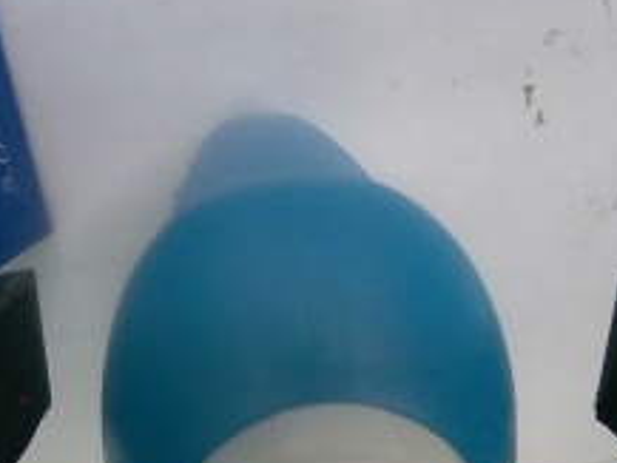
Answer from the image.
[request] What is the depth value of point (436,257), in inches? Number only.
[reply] 2.9
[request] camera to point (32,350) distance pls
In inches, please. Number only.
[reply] 3.6
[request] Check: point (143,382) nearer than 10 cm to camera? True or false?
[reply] true
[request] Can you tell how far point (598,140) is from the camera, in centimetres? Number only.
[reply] 23.9
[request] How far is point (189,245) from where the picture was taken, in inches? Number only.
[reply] 2.8
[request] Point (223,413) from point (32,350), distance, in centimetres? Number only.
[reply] 4.7
